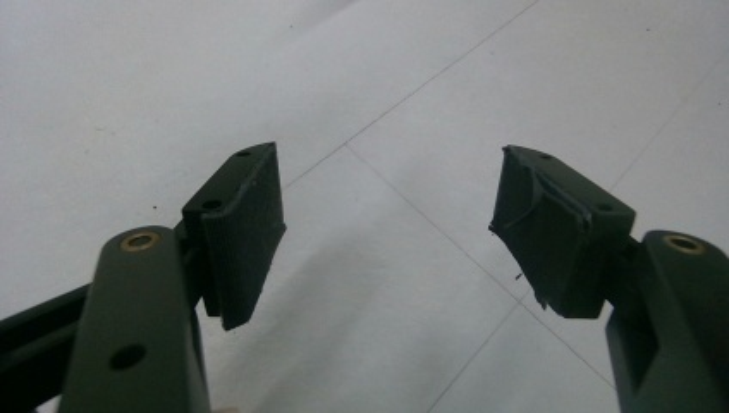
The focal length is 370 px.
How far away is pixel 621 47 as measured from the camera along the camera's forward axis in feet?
0.64

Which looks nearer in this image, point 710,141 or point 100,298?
point 100,298

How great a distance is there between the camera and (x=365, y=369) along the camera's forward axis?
0.395 ft

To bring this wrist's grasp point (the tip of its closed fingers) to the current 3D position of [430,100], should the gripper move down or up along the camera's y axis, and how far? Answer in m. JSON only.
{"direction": "up", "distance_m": 0.045}

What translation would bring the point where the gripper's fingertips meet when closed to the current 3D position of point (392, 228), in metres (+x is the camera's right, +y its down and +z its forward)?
(0.006, 0.013, 0.036)

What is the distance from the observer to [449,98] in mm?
174

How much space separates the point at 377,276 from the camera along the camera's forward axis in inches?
5.31

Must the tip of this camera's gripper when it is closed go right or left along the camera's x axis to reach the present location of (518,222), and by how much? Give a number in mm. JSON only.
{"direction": "right", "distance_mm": 37}

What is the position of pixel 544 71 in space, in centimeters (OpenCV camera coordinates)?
(8.9, -6.7, 18.4)

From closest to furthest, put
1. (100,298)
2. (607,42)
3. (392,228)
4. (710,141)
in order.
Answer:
1. (100,298)
2. (392,228)
3. (710,141)
4. (607,42)

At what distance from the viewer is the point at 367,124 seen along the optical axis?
0.17 metres

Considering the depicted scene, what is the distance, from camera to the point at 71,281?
129 mm

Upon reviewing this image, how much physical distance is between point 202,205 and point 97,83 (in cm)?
14.0

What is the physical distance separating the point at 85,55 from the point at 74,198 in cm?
8.0

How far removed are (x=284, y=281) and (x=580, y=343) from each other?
104 mm

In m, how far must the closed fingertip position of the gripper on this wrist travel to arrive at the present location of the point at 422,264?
0.04

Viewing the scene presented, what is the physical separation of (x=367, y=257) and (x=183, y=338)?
0.09 meters

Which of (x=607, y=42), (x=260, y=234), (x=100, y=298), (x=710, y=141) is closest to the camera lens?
(x=100, y=298)

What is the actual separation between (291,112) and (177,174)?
5.4cm

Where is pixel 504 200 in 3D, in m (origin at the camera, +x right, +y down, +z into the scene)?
(0.040, -0.002, 0.107)

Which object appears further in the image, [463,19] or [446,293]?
[463,19]

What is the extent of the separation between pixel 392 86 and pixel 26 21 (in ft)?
0.61

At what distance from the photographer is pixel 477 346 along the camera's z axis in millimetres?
125

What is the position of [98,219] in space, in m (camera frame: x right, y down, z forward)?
(-0.100, 0.005, 0.140)

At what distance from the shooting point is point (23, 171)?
0.484 ft

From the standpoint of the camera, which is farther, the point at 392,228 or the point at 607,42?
the point at 607,42

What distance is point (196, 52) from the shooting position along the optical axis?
0.18 meters
